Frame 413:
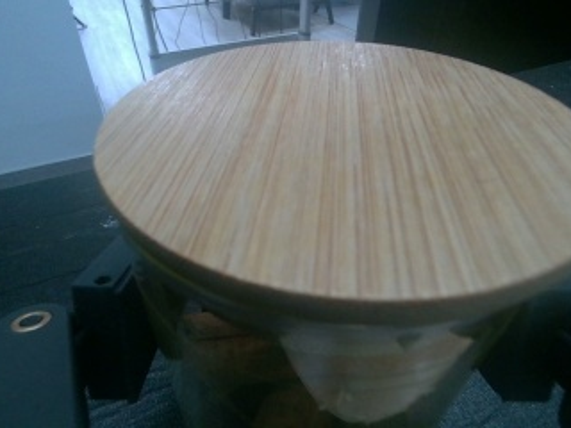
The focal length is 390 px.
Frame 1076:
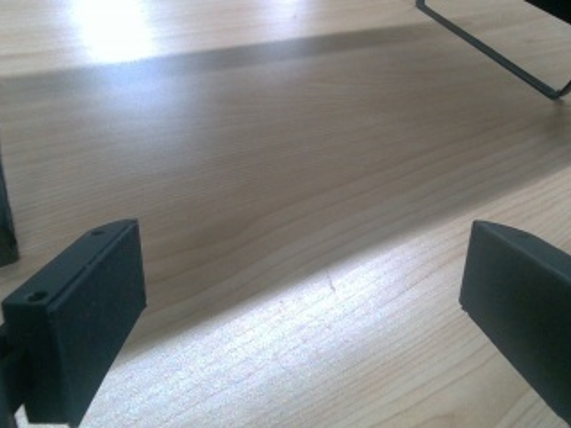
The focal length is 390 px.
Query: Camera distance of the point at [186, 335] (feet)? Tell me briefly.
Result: The point at [186, 335] sits about 0.5 feet away.
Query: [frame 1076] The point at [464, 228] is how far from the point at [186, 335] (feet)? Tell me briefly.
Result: I get 0.5 feet.
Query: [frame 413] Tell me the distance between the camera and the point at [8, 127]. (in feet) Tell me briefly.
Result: Close to 4.2 feet.
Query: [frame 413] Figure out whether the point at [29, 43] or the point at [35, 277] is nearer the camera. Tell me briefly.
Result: The point at [35, 277] is the nearer one.
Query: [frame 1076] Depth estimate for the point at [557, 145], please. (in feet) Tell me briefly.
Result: Somewhere near 0.9 feet.
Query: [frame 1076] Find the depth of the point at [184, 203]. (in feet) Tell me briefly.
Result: It's roughly 0.6 feet from the lens.
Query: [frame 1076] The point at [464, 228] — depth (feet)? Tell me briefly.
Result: Estimated at 0.7 feet.
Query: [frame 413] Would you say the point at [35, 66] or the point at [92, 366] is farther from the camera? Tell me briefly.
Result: The point at [35, 66], by depth.
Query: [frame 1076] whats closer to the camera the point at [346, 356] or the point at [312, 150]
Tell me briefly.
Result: The point at [346, 356] is closer.
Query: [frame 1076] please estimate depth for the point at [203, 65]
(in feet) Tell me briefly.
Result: The point at [203, 65] sits about 0.9 feet away.
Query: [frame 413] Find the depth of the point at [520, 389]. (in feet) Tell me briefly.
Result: Somewhere near 0.2 feet.
